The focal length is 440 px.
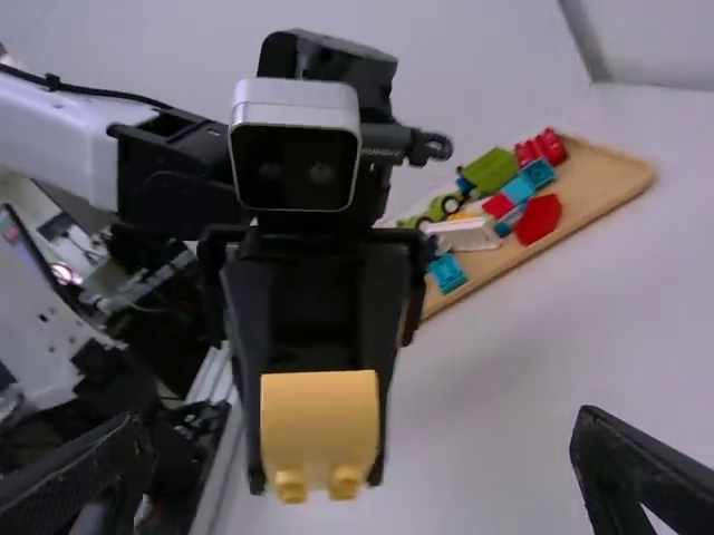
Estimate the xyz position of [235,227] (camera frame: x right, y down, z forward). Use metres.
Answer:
(-0.055, -0.020, 0.195)

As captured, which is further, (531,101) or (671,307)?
(531,101)

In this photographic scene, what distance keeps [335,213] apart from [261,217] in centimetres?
3.1

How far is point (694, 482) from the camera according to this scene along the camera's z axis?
6.2 cm

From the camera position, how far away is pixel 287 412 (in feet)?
0.38

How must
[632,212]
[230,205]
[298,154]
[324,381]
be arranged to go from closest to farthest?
[324,381] < [298,154] < [230,205] < [632,212]

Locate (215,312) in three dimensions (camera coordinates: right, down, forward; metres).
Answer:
(-0.066, 0.019, 0.204)

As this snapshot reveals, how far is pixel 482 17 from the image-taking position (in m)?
0.71

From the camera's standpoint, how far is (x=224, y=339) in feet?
0.68

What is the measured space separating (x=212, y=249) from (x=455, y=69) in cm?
68.3

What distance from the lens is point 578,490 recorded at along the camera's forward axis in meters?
0.26

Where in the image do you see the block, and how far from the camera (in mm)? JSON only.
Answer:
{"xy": [321, 419], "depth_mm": 117}

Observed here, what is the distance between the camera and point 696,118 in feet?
1.58

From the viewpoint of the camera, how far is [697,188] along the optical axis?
15.59 inches

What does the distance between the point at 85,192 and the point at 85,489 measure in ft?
0.77

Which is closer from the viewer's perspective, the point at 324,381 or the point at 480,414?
the point at 324,381

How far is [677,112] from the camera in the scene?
0.52 meters

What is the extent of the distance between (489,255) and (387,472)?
27.1 cm
